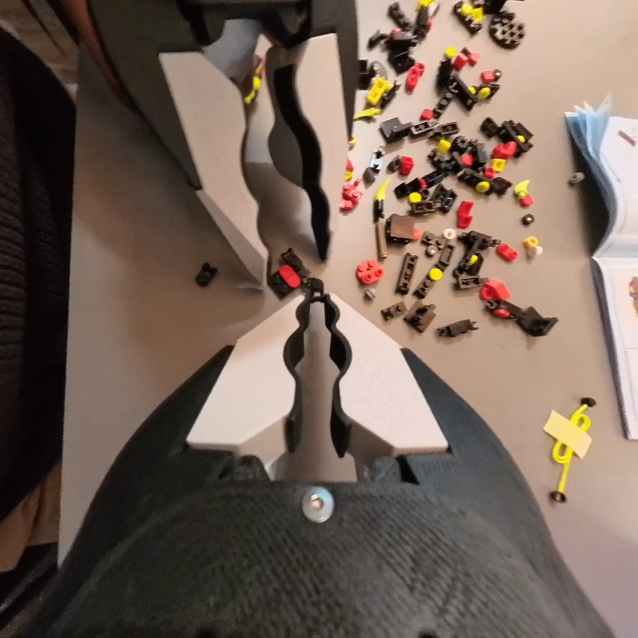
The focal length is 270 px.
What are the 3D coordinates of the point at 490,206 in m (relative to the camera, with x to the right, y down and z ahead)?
(0.131, -0.086, 0.204)

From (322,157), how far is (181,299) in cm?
11.4

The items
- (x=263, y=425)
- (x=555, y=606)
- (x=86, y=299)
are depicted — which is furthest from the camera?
(x=86, y=299)

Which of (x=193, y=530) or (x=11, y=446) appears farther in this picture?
(x=11, y=446)

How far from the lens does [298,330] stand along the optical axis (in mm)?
104

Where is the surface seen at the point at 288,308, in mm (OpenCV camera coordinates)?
(-13, -4, 116)

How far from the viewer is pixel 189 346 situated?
16.1 centimetres

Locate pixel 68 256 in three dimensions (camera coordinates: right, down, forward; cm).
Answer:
(-15.5, -3.9, 16.6)

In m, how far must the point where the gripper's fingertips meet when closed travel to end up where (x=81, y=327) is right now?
0.138

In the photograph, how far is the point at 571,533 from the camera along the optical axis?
17.5 cm

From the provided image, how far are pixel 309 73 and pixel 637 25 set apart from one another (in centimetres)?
37.8

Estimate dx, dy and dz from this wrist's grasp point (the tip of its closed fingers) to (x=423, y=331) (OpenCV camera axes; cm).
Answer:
(7.0, 2.3, 2.7)

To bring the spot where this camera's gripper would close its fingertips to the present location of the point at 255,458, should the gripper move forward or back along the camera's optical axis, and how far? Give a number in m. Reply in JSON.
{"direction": "back", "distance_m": 0.093}

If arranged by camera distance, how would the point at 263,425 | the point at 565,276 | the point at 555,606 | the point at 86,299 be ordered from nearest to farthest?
the point at 555,606, the point at 263,425, the point at 86,299, the point at 565,276

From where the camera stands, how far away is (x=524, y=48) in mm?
230

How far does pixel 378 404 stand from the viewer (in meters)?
0.074

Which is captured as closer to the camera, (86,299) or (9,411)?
(9,411)

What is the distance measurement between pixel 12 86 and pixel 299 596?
26.5 centimetres

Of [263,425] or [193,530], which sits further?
[263,425]

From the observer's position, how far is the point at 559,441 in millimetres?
181

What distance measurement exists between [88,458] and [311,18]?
0.762 ft

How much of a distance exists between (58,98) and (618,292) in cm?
41.5

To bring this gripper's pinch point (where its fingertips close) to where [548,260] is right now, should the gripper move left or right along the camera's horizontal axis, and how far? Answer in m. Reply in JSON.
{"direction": "right", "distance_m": 0.174}

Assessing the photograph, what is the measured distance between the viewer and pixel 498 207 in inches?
8.05

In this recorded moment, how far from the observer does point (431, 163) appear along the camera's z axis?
0.663 feet

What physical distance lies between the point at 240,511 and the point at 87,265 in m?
0.179

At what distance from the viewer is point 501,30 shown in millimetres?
225
